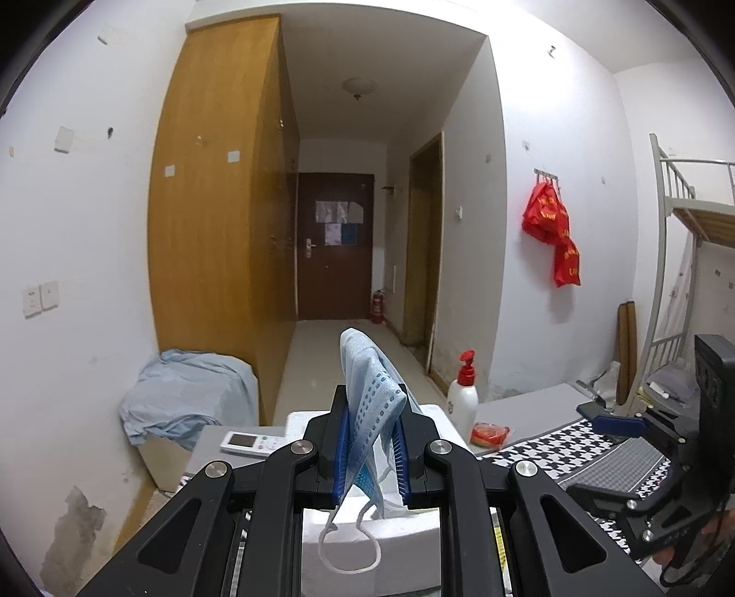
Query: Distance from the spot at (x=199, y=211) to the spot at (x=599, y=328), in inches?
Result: About 104.5 in apart.
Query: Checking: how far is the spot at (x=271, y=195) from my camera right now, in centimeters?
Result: Looks like 167.1 cm.
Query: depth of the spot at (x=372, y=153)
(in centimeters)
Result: It's 345.8 cm away.
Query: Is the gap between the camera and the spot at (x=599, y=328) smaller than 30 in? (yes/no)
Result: no
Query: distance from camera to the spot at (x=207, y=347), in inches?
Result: The camera is 50.6 in from the spot at (x=207, y=347).
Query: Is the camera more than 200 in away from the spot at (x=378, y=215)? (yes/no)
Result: no
